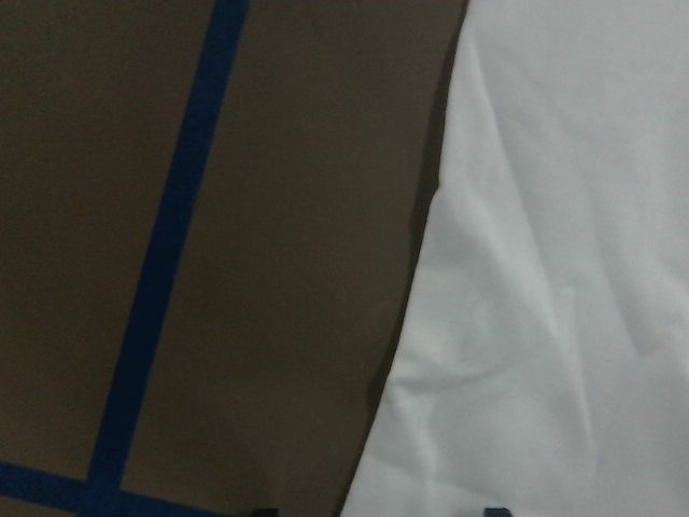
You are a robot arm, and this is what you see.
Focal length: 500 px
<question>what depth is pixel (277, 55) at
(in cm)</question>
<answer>15.4 cm</answer>
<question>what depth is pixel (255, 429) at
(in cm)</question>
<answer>15.2 cm</answer>
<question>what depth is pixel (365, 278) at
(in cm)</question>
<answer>15.5 cm</answer>
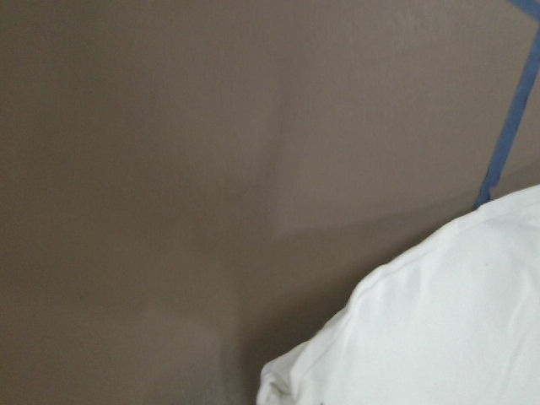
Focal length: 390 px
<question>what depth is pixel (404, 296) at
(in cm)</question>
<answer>20.7 cm</answer>
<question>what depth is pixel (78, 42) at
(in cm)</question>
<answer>16.7 cm</answer>
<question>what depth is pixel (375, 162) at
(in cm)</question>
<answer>20.1 cm</answer>
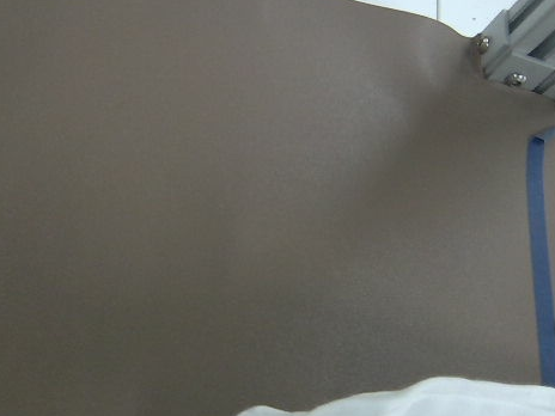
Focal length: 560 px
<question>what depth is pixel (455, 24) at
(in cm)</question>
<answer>50.1 cm</answer>
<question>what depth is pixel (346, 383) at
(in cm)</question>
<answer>22.5 cm</answer>
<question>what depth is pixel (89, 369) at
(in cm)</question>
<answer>19.8 cm</answer>
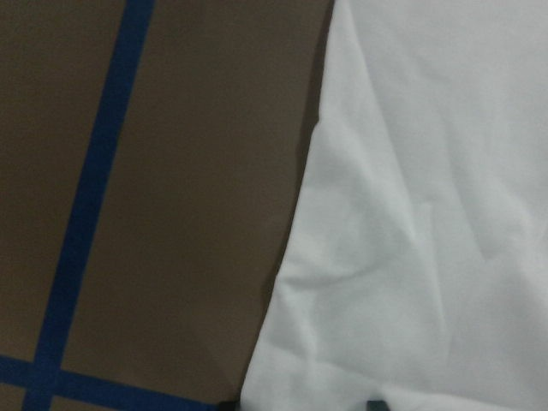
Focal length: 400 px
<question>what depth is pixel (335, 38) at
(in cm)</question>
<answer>15.1 cm</answer>
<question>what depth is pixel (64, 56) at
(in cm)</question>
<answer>14.8 cm</answer>
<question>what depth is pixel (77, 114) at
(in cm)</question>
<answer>14.8 cm</answer>
